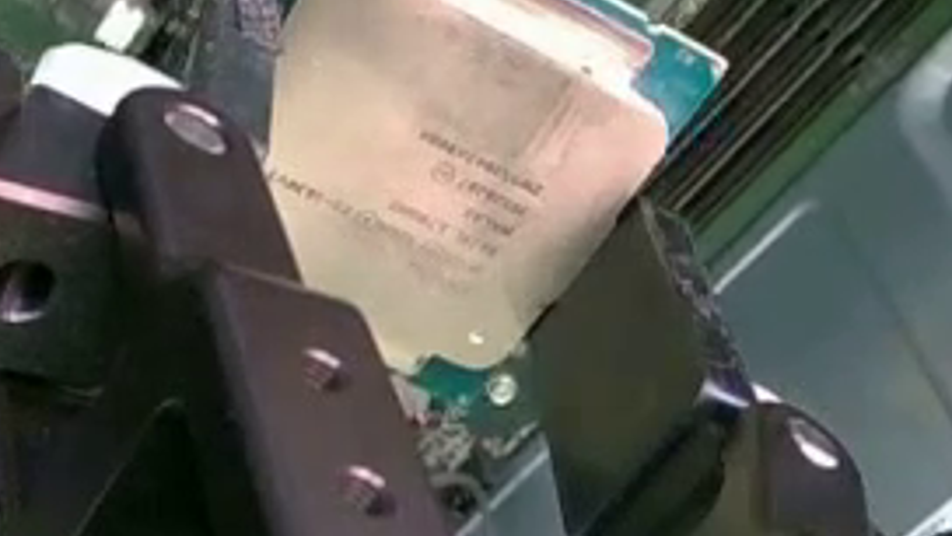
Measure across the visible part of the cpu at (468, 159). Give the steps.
Physical size ≈ 4.2 cm
Opposite edges: (277, 54), (602, 233)
Size in pixels = √((602 - 277)² + (233 - 54)²) = 371 px
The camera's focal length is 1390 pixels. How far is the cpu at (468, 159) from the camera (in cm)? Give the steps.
Distance = focal length × physical size / size in pixels = 1390 × 4.2 / 371 = 15.7 cm
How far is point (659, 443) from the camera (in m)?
0.132
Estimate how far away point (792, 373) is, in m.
0.290
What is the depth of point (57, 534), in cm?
10.0
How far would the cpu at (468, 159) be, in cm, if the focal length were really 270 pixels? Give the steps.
Distance = focal length × physical size / size in pixels = 270 × 4.2 / 371 = 3.1 cm
